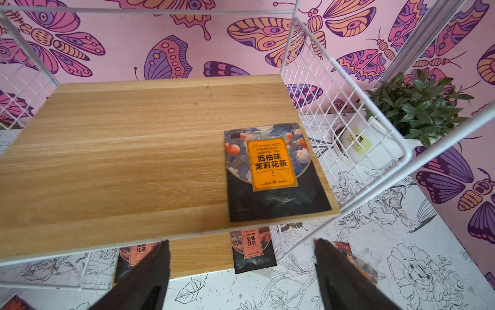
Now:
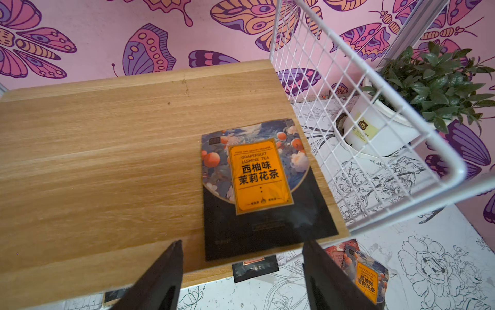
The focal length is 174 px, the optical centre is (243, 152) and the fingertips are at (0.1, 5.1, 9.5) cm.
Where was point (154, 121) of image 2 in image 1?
[184, 117]
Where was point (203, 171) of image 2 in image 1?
[226, 158]
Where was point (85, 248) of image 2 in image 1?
[135, 208]
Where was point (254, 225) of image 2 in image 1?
[267, 199]
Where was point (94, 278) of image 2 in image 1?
[144, 229]
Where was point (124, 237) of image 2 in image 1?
[165, 202]
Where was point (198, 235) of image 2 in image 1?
[223, 204]
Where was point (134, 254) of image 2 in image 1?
[173, 214]
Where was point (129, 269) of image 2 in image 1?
[170, 225]
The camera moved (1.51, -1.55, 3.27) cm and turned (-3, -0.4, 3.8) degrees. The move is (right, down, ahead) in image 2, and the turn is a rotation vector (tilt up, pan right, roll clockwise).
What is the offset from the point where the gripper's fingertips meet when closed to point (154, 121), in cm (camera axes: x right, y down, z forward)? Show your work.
Match in image 1: (184, 117)
Lens distortion: small
With the camera's turn undone = (184, 117) rotated by (3, 0.4, -3.8) degrees = (182, 112)
Parallax in x = 182 − 154 = 28 px
Pixels from centre = 182 − 243 = -61 px
Depth = (focal length × move right − pixels from centre × move ahead) / parallax = (174 × 1.51 − (-61) × 3.27) / 28 = (262.74 − (-199.47)) / 28 = 462.21 / 28 = 16.5 cm
Right of the camera ≈ -8.4 cm
Down from the camera ≈ -2.7 cm
From the fingertips = (right, down, depth) − fingertips = (-8.4, -2.7, 16.5) − (0.1, 5.1, 9.5) = (-8.5, -7.8, 7.0) cm
Is that point where the fingertips would close? no
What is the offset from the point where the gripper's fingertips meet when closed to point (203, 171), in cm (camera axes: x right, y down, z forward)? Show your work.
Match in image 1: (226, 158)
Lens distortion: small
With the camera's turn undone = (226, 158) rotated by (3, 0.4, -3.8) degrees = (227, 150)
Parallax in x = 227 − 203 = 24 px
Pixels from centre = 227 − 243 = -16 px
Depth = (focal length × move right − pixels from centre × move ahead) / parallax = (174 × 1.51 − (-16) × 3.27) / 24 = (262.74 − (-52.32)) / 24 = 315.06 / 24 = 13.1 cm
Right of the camera = (x − centre x) × depth / focal length = (203 − 243) × 13.1 / 174 = -3.0 cm
Down from the camera = (y − centre y) × depth / focal length = (171 − 152) × 13.1 / 174 = 1.4 cm
From the fingertips = (right, down, depth) − fingertips = (-3.0, 1.4, 13.1) − (0.1, 5.1, 9.5) = (-3.1, -3.7, 3.6) cm
Is that point where the fingertips would close? no
